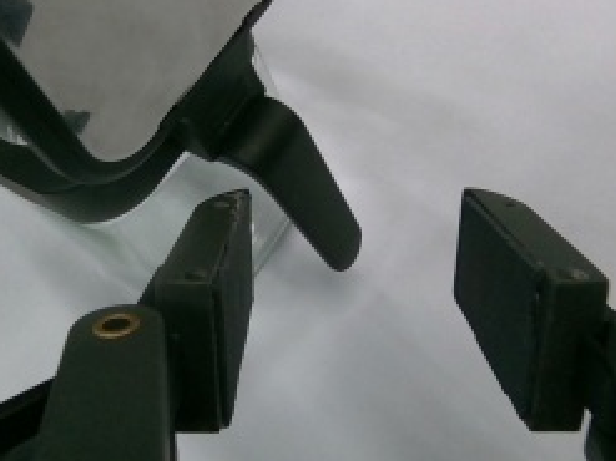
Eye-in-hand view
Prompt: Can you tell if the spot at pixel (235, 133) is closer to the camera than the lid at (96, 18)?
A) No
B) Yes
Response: A

